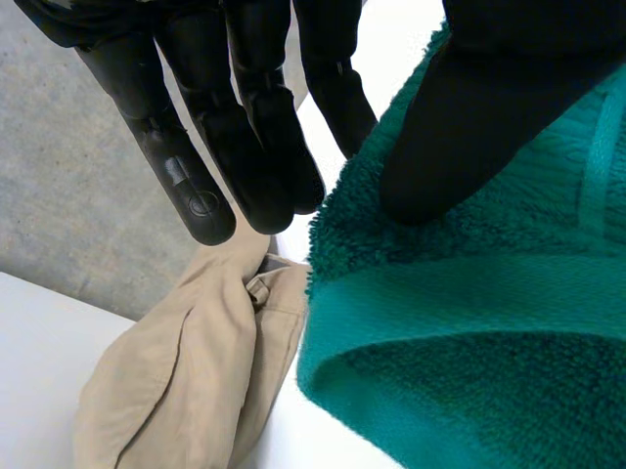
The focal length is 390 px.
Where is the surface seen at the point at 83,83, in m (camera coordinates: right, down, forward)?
(-0.306, -0.205, 0.506)

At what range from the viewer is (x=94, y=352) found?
0.530 m

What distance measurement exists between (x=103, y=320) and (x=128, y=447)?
39.3 centimetres

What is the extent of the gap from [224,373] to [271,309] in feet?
0.224

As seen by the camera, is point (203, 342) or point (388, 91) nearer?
point (203, 342)

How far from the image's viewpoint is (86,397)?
1.016 ft

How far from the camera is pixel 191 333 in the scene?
0.975 ft

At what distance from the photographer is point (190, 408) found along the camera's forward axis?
0.255 m

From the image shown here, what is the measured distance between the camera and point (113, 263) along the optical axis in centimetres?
58.8

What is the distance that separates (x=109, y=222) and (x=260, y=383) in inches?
16.38

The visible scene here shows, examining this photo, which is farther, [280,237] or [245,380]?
[280,237]

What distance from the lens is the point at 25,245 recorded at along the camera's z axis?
0.539m

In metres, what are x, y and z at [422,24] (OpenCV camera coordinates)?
(0.110, -0.217, 0.388)

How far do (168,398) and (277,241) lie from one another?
177 mm

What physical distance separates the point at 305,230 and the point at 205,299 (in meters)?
0.109

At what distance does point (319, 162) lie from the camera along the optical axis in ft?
1.405

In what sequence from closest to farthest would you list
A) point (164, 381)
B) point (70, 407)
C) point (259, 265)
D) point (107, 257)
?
point (164, 381) → point (259, 265) → point (70, 407) → point (107, 257)

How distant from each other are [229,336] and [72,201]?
407 millimetres

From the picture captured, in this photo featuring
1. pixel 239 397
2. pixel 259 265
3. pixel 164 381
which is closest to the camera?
pixel 239 397

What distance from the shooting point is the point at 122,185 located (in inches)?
22.03

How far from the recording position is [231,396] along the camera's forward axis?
0.796 feet

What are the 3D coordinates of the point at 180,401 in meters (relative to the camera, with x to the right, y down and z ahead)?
(-0.094, 0.115, 0.269)

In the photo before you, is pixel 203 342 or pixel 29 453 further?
pixel 29 453
